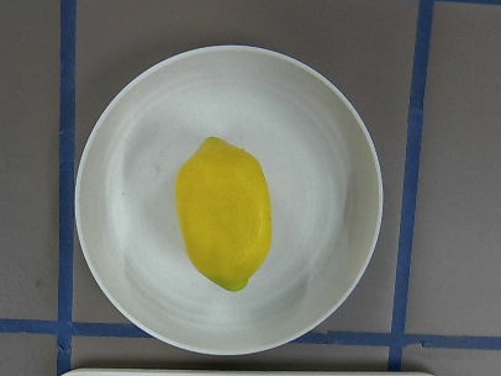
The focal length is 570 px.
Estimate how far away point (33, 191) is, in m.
0.388
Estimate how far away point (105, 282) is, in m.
0.373
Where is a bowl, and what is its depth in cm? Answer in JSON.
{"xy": [254, 98], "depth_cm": 37.9}
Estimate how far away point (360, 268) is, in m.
0.381
